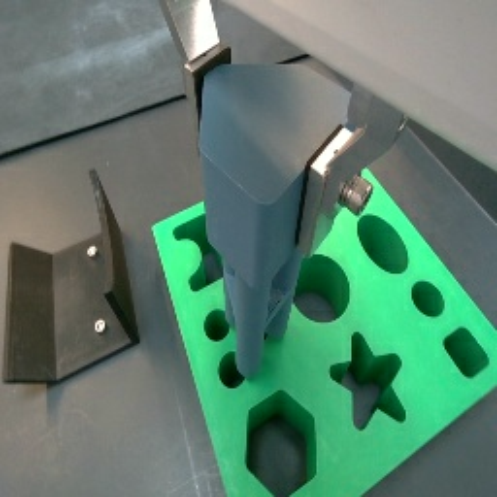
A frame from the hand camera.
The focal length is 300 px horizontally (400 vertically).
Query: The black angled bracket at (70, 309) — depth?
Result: 12.5 inches
